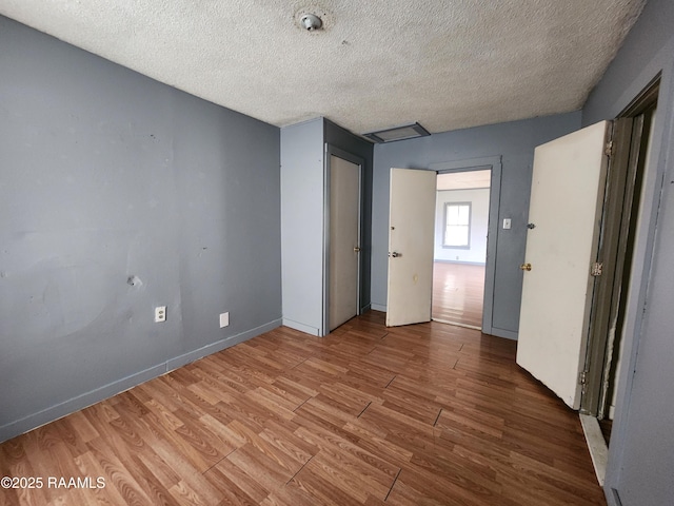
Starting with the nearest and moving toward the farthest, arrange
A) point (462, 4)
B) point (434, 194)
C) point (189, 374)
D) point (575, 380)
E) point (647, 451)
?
point (647, 451)
point (462, 4)
point (575, 380)
point (189, 374)
point (434, 194)

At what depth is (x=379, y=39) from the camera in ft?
5.22

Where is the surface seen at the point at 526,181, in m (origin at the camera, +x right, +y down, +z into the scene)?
(2.06, -0.78, 2.91)

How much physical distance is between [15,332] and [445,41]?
3087 millimetres

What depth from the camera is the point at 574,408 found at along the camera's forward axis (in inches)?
72.9

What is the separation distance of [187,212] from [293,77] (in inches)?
56.4

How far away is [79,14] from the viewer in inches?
57.1

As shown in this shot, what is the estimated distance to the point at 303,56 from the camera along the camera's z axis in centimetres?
177

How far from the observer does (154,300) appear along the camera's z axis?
7.18 feet

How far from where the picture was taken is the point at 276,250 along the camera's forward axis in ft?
10.7

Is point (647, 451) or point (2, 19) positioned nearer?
point (647, 451)

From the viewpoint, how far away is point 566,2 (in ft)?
4.28

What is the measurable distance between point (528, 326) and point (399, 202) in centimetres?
180

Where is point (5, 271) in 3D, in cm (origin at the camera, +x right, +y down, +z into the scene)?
(-190, 11, 154)

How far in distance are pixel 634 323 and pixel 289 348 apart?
8.24 ft

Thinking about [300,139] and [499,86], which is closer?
[499,86]

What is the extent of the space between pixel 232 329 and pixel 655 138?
3.25m

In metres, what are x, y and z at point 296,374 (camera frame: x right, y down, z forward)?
(-0.35, 1.05, 2.30)

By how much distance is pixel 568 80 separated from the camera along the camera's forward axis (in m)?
2.03

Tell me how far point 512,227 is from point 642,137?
142 cm

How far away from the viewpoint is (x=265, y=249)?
3129 mm

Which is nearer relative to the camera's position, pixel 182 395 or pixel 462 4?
pixel 462 4

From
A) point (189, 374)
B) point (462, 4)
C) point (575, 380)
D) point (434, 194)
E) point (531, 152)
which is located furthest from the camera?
point (434, 194)
